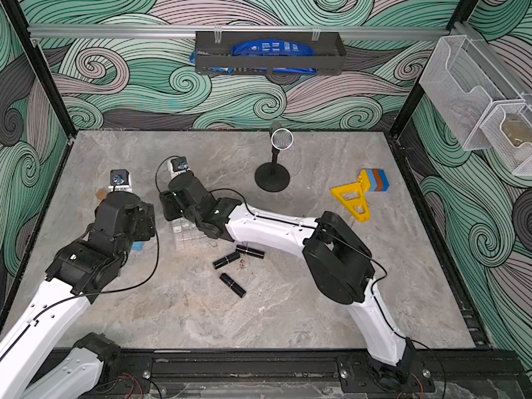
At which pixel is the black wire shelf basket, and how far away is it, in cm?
(218, 53), 94.6 cm
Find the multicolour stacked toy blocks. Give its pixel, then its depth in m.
(378, 180), 1.061 m
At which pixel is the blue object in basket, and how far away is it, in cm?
(257, 48), 94.4 cm
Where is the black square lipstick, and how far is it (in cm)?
(241, 292), 85.3 cm
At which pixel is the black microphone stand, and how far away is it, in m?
(272, 176), 1.092 m
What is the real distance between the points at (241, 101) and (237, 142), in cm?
14.4
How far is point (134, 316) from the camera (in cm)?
82.9
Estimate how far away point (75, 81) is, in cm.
112.9
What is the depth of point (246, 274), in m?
0.90
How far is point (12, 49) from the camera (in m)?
0.94
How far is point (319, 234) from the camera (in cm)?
56.7
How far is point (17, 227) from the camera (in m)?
0.96
